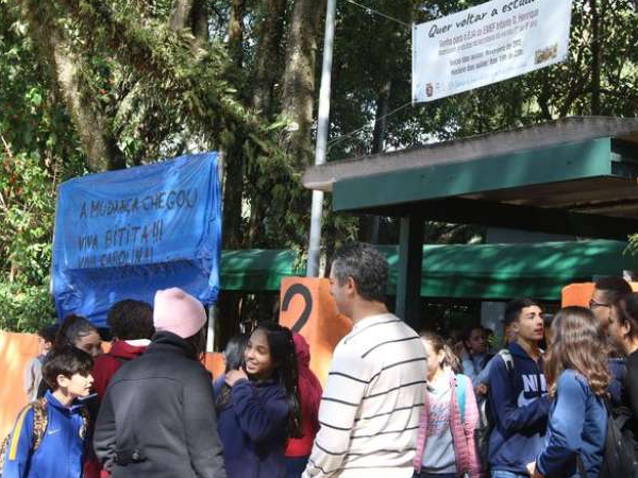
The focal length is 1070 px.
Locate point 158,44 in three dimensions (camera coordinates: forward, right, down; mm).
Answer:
(12647, -1886, -2299)

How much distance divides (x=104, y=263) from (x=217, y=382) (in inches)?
244

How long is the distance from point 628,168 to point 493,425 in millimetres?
2040

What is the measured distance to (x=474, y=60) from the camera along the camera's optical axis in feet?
30.4

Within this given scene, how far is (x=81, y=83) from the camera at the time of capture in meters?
14.5

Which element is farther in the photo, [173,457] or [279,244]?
[279,244]

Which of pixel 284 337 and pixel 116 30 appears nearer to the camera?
pixel 284 337

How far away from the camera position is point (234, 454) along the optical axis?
5.20 meters

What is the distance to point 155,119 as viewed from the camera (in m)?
16.9

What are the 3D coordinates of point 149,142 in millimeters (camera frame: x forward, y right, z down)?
(17057, -2694, -1529)

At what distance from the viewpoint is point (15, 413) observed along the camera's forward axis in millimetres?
13604

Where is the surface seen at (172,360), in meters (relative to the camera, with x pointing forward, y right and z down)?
(4.59, -0.62, 0.52)

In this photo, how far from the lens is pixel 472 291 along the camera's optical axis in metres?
14.2

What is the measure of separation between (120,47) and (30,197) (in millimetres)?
5687

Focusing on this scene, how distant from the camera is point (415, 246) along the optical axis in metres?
9.79

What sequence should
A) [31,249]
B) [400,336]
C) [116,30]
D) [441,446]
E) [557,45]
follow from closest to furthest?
[400,336] → [441,446] → [557,45] → [116,30] → [31,249]

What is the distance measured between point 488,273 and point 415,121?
35.4ft

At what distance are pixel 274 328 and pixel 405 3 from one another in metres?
14.9

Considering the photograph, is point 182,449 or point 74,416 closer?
point 182,449

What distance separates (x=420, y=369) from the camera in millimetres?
4306

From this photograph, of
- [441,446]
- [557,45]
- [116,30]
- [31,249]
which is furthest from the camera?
[31,249]

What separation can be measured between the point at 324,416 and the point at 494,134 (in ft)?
13.1

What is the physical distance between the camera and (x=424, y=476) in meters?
6.48
